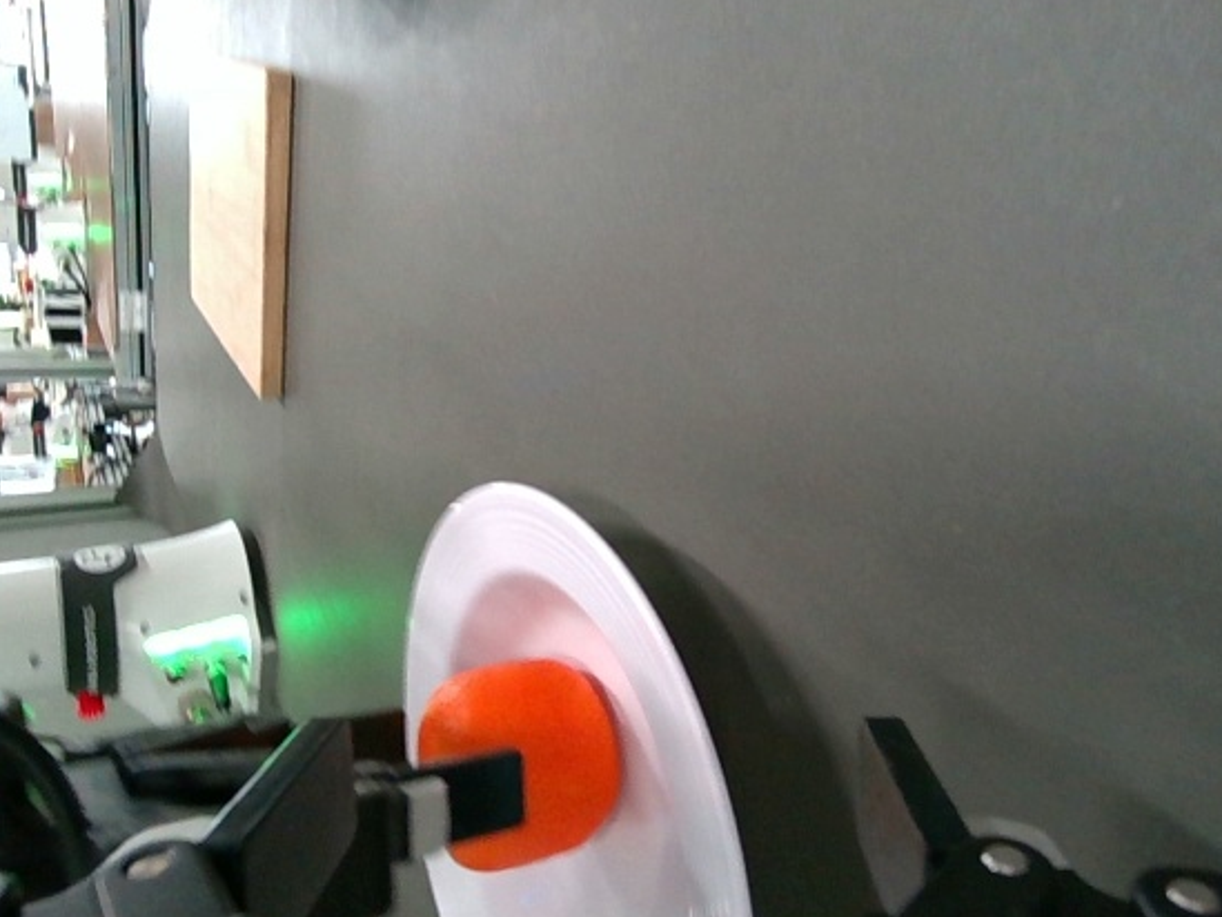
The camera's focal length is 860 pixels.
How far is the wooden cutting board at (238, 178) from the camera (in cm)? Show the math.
Physical span ≈ 23.4 cm
Opposite edges: (233, 360), (242, 62)
Apparent span = √((242 - 233)² + (360 - 62)²) = 298 px
Distance = focal length · physical span / apparent span = 860 · 23.4 / 298 = 67.5 cm
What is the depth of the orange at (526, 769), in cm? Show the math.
Physical span ≈ 6.3 cm
Opposite edges: (492, 667), (554, 852)
Apparent span = √((554 - 492)² + (852 - 667)²) = 195 px
Distance = focal length · physical span / apparent span = 860 · 6.3 / 195 = 27.8 cm
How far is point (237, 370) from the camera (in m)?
0.766
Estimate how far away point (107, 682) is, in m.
0.700
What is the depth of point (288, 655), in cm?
69.2
